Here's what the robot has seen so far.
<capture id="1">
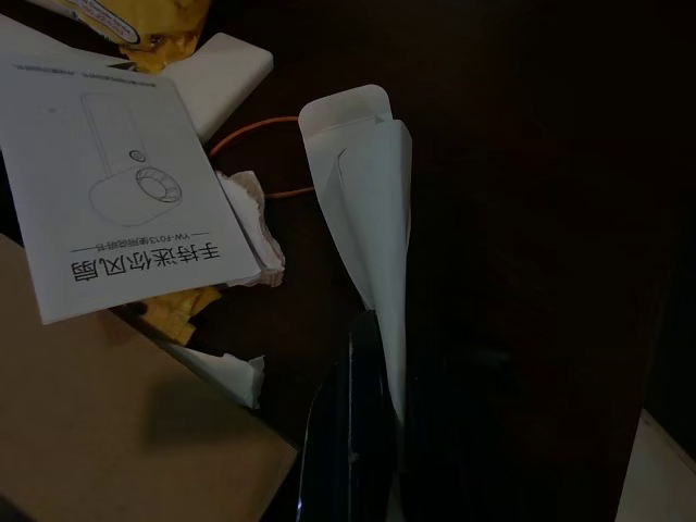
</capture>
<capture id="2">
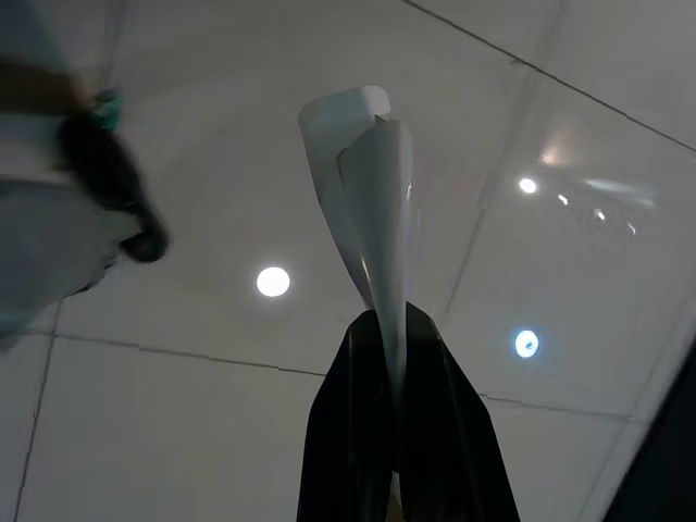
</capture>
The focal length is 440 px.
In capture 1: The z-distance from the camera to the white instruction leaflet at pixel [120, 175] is 4.9 in.
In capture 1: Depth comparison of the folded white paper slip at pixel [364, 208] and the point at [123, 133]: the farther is the point at [123, 133].
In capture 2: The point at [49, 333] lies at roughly 23.5 in from the camera.
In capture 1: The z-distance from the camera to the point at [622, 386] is 5.0 in.
